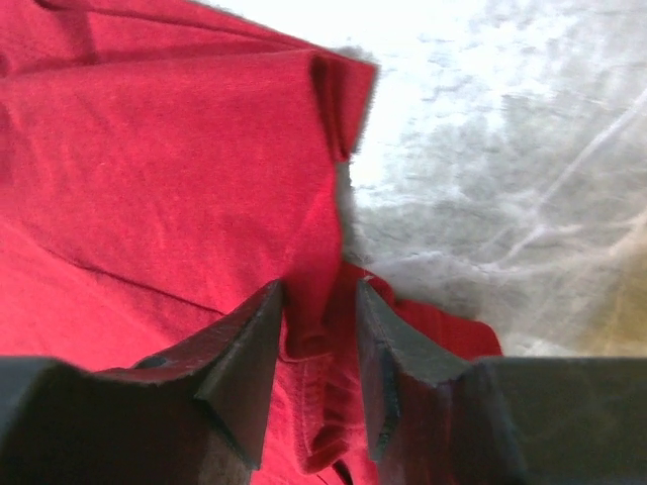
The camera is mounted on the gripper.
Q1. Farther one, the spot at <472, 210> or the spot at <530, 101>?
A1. The spot at <472, 210>

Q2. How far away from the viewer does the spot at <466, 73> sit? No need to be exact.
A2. 4 inches

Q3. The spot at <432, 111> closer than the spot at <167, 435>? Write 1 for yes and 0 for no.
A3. 0

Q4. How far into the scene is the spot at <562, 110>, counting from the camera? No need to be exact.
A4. 4 inches

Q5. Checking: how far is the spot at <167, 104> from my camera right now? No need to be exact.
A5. 5 inches

